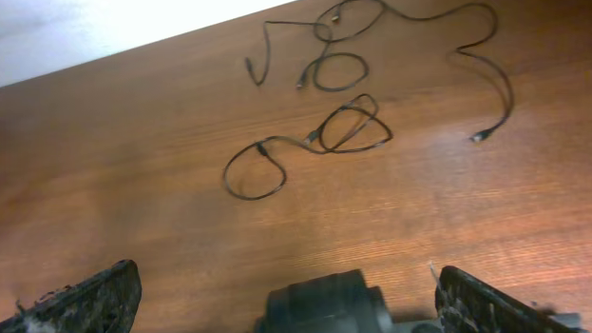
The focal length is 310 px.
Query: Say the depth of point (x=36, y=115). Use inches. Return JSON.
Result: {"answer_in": 29.5}
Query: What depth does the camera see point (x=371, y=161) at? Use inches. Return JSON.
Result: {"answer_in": 17.0}
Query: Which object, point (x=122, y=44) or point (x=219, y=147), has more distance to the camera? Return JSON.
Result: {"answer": "point (x=122, y=44)"}
